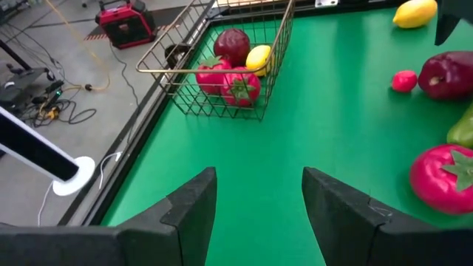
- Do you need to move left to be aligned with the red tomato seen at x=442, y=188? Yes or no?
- no
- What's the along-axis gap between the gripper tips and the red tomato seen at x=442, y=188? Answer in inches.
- about 4.1 inches
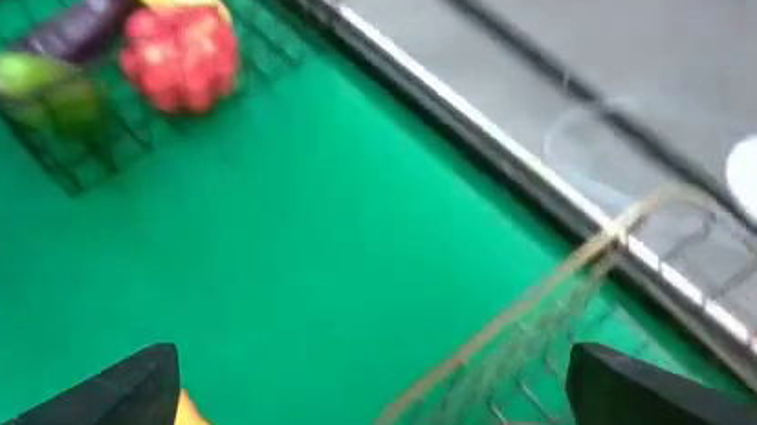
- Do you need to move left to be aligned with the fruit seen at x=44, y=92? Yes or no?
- yes
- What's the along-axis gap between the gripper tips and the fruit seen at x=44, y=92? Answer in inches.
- about 8.8 inches
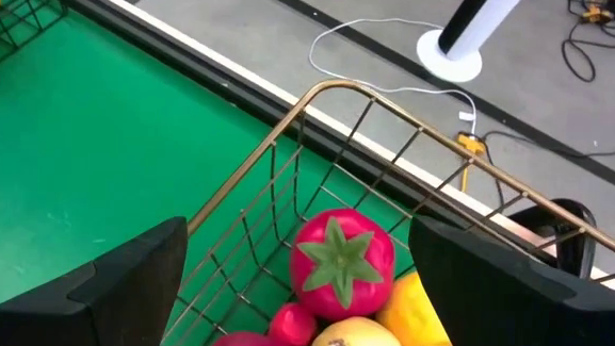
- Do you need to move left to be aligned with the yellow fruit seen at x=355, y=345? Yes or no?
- no
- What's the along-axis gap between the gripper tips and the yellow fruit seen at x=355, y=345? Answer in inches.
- about 1.5 inches
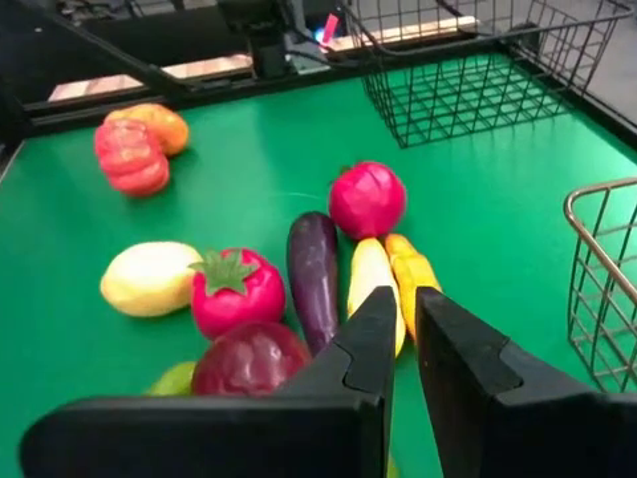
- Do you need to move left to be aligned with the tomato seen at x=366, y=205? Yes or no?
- yes
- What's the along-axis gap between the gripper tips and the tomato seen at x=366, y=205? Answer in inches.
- about 9.8 inches
